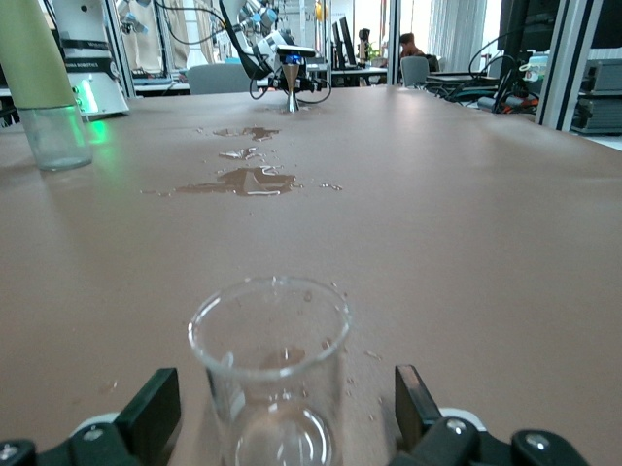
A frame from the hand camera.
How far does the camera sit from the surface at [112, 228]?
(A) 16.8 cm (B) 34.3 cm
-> B
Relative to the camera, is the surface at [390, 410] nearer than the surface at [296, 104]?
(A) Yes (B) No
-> A
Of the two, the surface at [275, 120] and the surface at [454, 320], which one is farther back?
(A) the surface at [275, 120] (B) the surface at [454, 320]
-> A
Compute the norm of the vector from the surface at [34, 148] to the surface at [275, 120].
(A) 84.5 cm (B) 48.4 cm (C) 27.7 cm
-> B
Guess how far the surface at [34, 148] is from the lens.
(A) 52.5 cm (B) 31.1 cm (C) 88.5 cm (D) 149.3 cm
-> A
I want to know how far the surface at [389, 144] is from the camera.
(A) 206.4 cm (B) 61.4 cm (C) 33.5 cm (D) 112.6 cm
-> B
